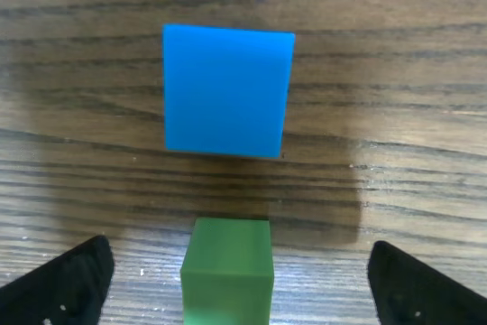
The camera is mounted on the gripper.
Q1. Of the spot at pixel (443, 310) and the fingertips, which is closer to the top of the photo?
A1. the fingertips

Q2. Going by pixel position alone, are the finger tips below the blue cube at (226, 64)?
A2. yes

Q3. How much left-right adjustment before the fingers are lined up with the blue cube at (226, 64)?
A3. 0.3 cm left

